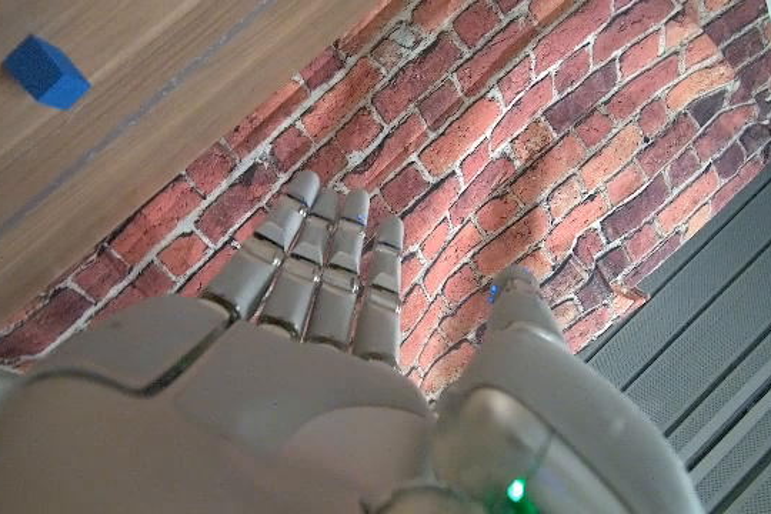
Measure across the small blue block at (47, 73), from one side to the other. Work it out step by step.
Real span ≈ 3.3 cm
Opposite edges: (28, 94), (65, 54)
Span in the image = √((65 - 28)² + (94 - 54)²) = 54 px
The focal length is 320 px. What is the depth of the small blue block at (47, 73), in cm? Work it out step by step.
Depth = focal length × real span / span in the image = 320 × 3.3 / 54 = 19.6 cm
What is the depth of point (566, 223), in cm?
71.2
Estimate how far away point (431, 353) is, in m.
0.772
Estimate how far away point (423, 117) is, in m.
0.623
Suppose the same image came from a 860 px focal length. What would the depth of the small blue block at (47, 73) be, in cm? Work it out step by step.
Depth = focal length × real span / span in the image = 860 × 3.3 / 54 = 52.6 cm
